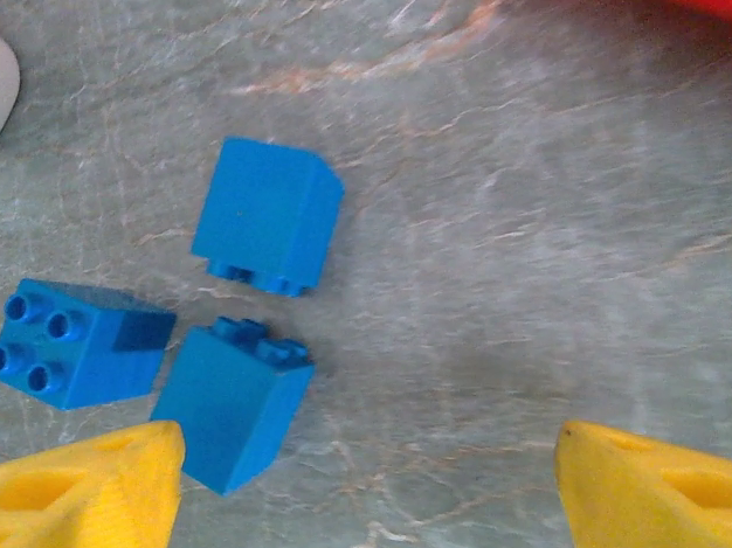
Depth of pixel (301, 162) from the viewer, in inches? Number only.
5.3

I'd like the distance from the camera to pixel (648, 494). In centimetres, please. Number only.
6.4

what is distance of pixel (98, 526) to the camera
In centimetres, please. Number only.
6.6

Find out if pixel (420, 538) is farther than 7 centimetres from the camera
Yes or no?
Yes.

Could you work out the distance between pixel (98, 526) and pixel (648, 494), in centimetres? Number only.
7.9

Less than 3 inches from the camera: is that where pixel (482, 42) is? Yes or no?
No.

